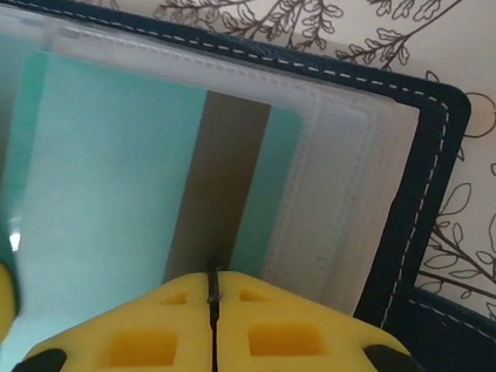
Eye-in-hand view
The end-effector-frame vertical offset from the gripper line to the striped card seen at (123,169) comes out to 1.0 in up.
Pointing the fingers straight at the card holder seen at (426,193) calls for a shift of 1.6 in to the right and 0.8 in up.
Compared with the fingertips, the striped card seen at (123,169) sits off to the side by 0.7 in to the left.
